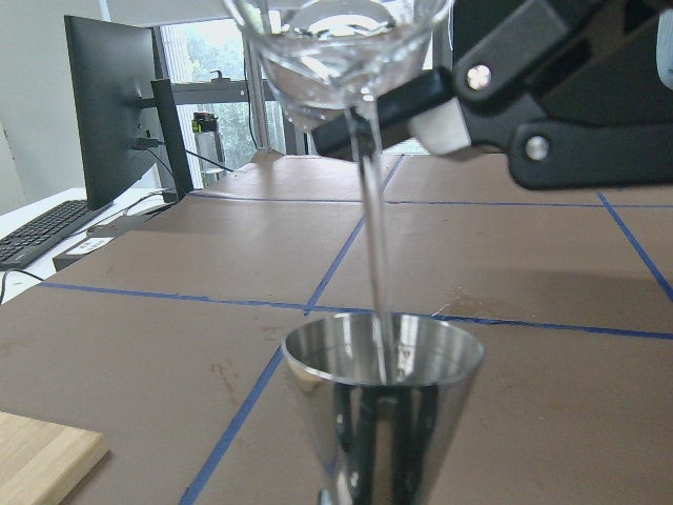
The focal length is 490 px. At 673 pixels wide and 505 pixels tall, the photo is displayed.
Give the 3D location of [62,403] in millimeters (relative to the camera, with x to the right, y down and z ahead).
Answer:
(-248, 134, 441)

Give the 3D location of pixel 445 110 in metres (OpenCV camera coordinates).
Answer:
(0.026, -0.035, 0.118)

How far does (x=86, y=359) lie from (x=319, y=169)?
2.547 ft

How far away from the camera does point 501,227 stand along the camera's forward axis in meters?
0.764

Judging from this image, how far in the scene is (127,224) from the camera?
1.005 metres

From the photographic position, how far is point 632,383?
417 millimetres

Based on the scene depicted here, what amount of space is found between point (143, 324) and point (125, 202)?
0.924 m

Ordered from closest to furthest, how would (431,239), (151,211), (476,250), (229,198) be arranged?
(476,250) < (431,239) < (229,198) < (151,211)

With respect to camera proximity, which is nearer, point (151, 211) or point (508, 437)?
point (508, 437)

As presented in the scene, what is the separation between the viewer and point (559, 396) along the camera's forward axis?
0.410 meters

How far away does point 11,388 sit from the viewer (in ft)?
1.526

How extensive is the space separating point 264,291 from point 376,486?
47.8 centimetres

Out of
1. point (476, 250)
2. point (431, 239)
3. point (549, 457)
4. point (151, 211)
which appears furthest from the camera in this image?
point (151, 211)

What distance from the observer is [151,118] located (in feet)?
3.770

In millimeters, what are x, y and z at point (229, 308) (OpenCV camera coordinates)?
(-128, 64, 583)

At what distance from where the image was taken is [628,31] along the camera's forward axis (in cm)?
10.6

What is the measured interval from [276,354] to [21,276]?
2.416ft

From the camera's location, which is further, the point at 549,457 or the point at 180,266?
the point at 180,266

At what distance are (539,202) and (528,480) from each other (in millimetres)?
623

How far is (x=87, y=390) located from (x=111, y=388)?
0.88 inches

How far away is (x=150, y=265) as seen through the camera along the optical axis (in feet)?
2.352

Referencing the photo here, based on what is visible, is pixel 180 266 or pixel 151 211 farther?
pixel 151 211

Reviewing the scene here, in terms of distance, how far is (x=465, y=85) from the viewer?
0.367 feet
